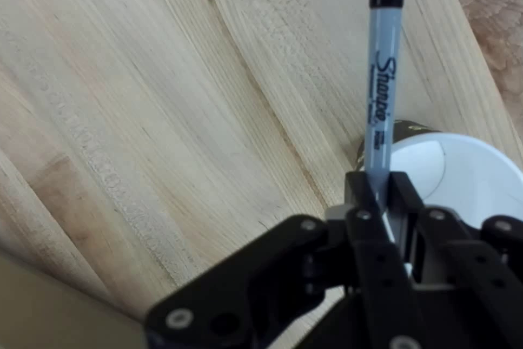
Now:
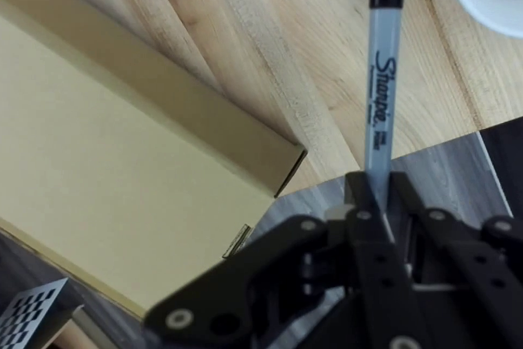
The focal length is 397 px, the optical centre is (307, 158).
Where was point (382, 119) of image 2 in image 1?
moved
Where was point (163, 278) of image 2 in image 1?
out of view
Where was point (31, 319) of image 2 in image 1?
out of view
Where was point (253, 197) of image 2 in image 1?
out of view
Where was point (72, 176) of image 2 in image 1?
out of view
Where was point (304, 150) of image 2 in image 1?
out of view
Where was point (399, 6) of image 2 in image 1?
moved
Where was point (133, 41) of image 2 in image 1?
[6, 266]
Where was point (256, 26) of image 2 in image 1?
[155, 239]
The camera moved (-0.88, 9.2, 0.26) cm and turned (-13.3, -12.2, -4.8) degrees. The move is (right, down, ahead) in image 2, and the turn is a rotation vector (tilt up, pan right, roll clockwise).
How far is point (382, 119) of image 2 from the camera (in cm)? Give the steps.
Same point in image 1: it moved, so can't triangulate
Depth by eye ≈ 15.1 cm
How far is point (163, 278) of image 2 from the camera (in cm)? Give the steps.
Same point in image 1: out of view, so can't triangulate
Depth by eye ≈ 39.6 cm
